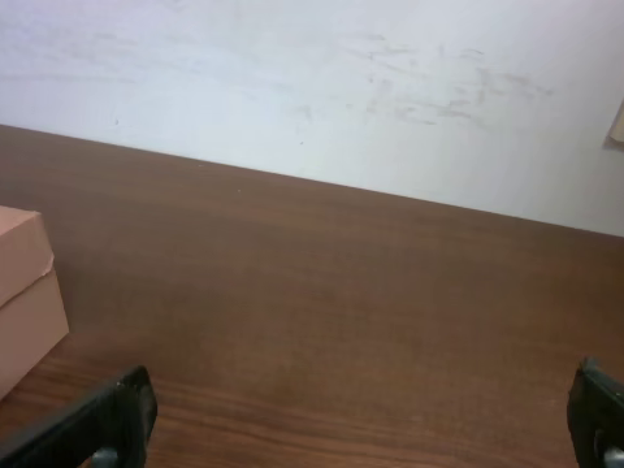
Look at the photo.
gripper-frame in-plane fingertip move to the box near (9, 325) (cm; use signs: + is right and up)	[-20.8, -8.0]
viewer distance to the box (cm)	24.5
